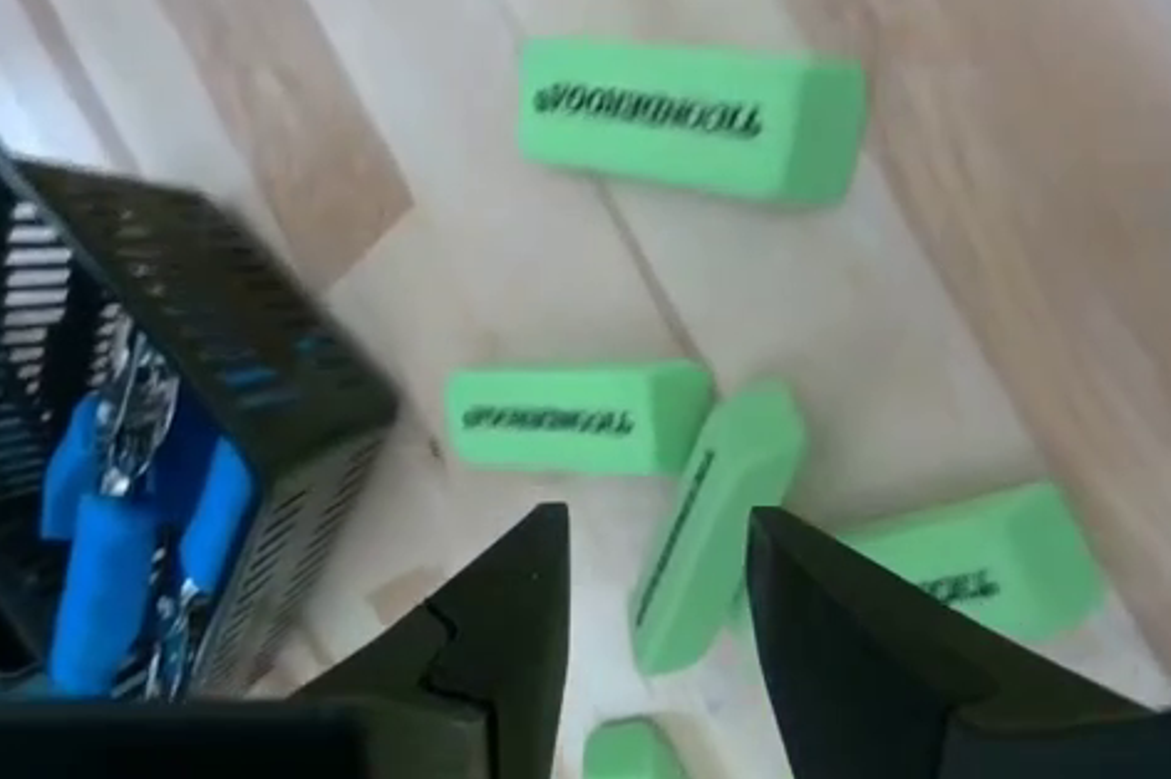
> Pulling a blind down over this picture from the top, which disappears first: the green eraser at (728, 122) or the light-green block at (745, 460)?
the green eraser
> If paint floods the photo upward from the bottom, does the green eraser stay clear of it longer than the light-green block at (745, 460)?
yes
